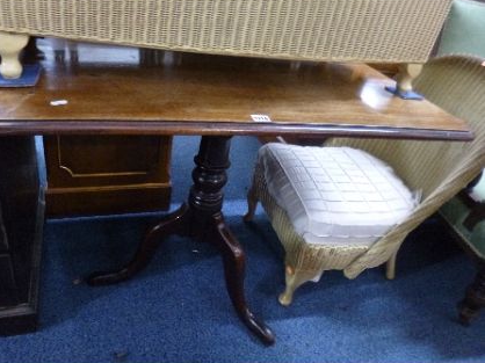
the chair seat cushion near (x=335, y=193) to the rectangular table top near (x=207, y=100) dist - 0.61 m
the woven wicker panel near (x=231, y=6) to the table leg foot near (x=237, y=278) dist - 0.85 m
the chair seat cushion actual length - 0.48 m
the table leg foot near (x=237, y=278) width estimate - 0.06 m
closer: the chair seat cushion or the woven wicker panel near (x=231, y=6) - The woven wicker panel
